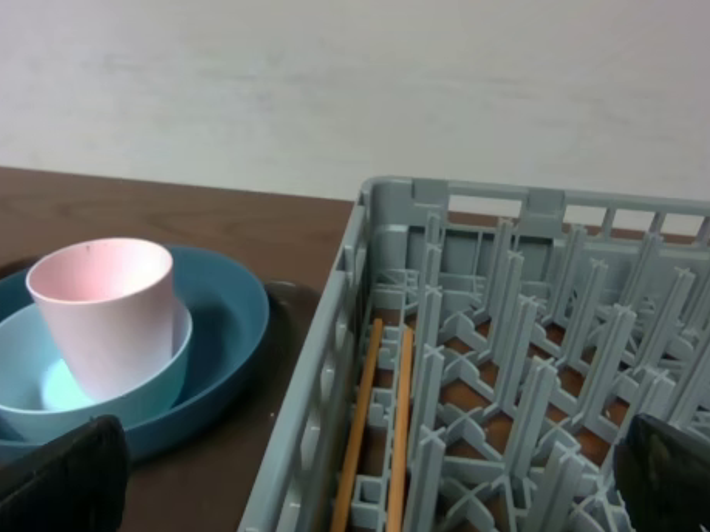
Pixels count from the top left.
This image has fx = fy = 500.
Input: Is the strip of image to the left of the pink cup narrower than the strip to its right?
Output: yes
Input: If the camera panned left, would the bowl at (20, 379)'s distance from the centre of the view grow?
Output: no
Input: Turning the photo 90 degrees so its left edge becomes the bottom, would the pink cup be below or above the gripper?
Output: below
